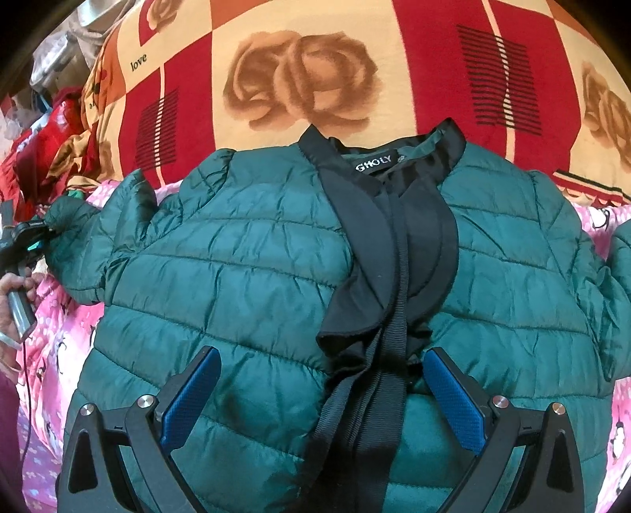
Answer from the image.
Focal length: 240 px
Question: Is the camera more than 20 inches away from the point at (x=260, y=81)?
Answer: no

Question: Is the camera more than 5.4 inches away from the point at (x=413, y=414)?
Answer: no

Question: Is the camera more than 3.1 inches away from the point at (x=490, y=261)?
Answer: yes

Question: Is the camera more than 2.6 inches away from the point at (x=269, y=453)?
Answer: yes

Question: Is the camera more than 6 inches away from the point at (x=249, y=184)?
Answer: yes

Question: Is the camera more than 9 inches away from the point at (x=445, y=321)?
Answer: no

